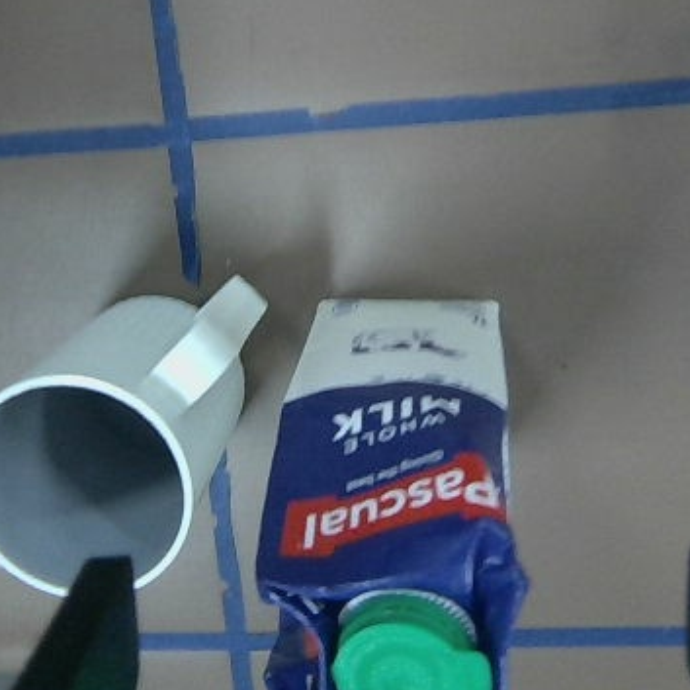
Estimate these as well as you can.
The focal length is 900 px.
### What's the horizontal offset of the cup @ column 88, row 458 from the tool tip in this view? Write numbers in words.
Left by eleven centimetres

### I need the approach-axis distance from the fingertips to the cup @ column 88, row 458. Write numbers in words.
Twenty centimetres

